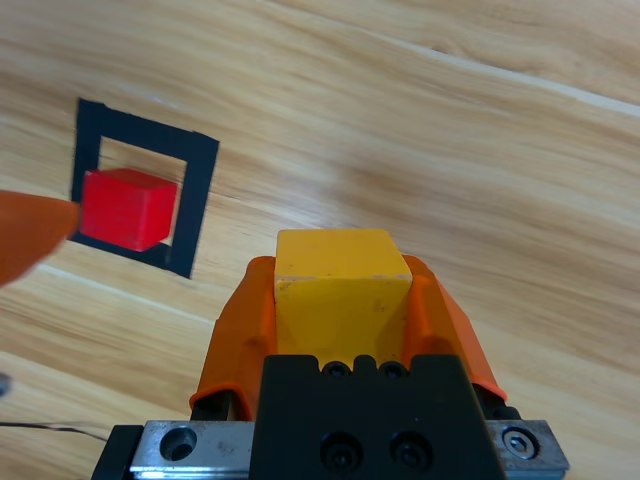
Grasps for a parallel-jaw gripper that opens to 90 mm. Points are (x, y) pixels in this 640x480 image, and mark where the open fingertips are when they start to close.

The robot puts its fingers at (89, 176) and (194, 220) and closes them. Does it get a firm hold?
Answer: Yes

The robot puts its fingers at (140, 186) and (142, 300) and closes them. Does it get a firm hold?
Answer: No

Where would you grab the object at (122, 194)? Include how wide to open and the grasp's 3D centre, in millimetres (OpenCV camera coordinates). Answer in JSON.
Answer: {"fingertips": [[146, 142], [147, 263]], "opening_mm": 83, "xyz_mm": [-118, -29, 265]}

